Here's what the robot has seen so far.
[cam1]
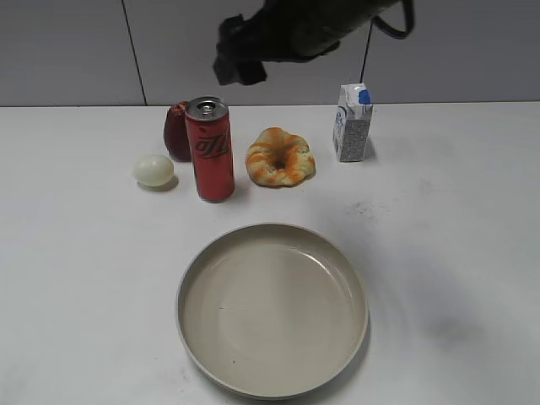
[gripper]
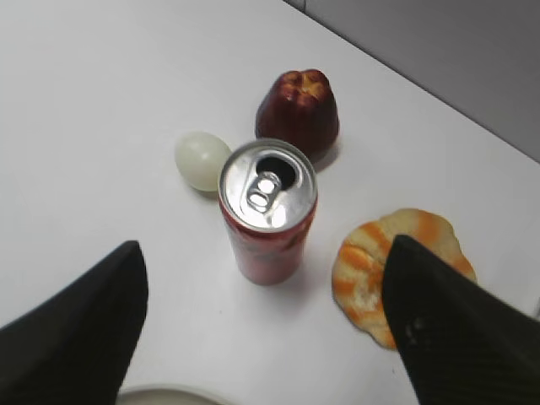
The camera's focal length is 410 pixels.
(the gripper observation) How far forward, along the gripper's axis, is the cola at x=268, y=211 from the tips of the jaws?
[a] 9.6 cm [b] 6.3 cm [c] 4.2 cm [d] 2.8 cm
a
